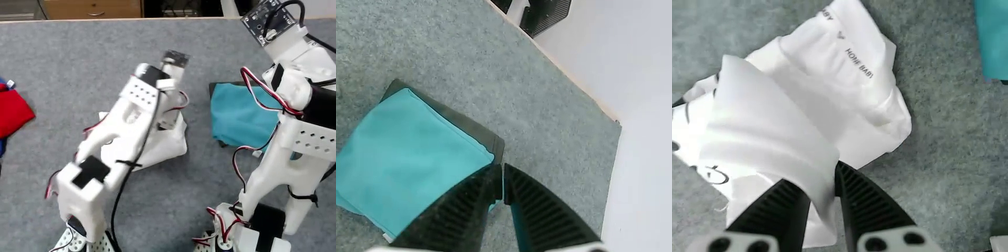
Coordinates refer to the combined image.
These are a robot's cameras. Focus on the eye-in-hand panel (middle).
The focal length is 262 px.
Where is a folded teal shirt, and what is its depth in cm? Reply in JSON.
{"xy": [405, 156], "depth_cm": 28.7}
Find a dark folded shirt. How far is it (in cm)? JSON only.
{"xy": [472, 127], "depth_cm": 36.2}
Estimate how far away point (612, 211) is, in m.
0.522
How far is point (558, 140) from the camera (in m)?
0.481
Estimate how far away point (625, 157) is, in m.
0.549
